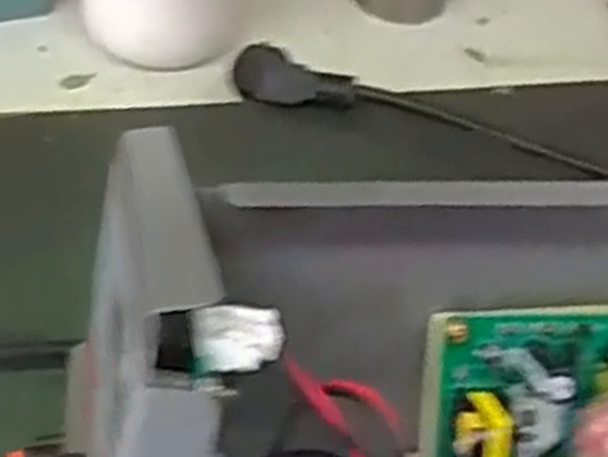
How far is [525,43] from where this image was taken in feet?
2.199

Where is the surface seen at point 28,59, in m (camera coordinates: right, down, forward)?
(-0.165, -0.101, 0.616)

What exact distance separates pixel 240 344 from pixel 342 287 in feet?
0.284

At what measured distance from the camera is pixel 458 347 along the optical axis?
295 millimetres

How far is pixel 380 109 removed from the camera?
1.869 feet

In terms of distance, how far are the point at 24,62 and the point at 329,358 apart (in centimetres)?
38.4

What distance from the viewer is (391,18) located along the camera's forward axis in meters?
0.671

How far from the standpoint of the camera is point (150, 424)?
0.646ft

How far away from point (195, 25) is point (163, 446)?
0.419m

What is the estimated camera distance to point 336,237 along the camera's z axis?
302mm

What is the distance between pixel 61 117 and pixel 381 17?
0.776 ft

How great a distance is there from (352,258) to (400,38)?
0.380m

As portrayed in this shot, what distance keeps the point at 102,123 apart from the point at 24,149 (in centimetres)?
4.4

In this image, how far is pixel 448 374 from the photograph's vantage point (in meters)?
0.295

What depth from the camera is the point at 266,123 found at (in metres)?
0.559

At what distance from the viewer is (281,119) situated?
561mm

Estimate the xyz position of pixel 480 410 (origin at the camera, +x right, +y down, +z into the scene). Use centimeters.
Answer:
(4.6, 4.7, 29.0)

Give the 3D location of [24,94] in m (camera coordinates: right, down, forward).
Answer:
(-0.160, -0.077, 0.591)
